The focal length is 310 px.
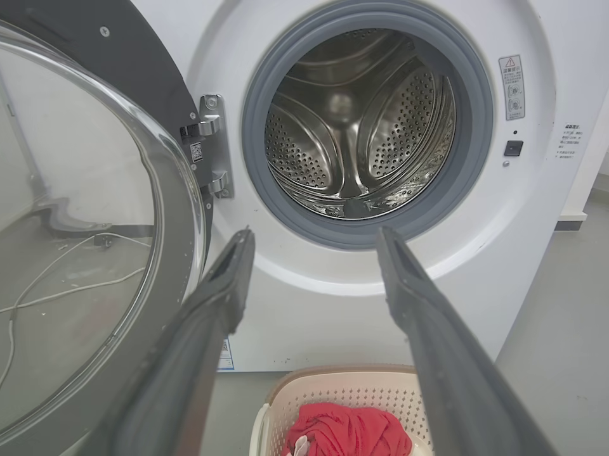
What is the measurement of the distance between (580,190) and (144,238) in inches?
56.84

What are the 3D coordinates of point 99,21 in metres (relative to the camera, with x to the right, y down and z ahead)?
(-0.166, -0.167, 0.247)

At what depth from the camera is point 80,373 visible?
29.9 centimetres

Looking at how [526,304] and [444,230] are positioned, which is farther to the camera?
[526,304]

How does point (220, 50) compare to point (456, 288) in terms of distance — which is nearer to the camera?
point (220, 50)

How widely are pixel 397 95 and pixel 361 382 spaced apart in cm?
65.1

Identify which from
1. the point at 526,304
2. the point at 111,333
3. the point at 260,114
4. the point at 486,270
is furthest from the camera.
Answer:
the point at 526,304

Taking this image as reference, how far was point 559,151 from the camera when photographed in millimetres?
398

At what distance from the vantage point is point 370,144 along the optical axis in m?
0.812

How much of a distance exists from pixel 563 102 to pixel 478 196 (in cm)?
16.0

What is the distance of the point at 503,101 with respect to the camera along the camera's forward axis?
0.388m

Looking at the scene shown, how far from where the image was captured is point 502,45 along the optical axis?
35.6 cm

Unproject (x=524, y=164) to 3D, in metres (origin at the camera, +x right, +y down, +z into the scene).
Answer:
(0.318, -0.091, 0.426)

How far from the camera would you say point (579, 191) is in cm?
109.7

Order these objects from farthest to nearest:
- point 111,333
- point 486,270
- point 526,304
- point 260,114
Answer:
point 526,304 > point 486,270 > point 260,114 > point 111,333

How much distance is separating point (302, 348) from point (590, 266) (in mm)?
1008

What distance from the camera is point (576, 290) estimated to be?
860 mm

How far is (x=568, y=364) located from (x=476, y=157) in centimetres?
58.7

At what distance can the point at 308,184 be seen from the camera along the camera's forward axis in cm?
85.7

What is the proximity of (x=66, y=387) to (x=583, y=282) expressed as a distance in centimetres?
122.4

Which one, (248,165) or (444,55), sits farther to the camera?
(248,165)

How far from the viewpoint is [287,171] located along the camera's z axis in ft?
2.736

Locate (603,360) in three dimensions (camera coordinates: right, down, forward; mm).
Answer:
(689, 307, 659)
